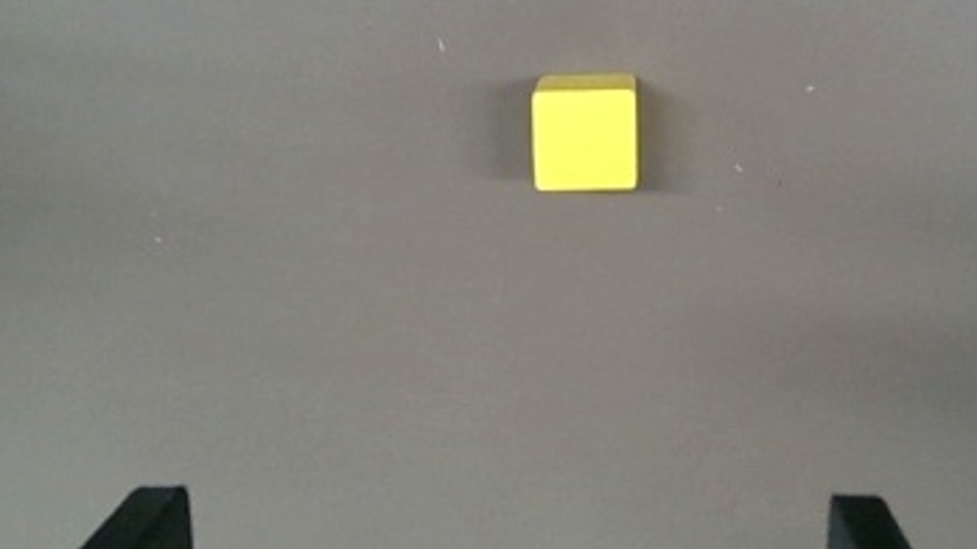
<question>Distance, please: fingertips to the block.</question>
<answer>0.367 m</answer>
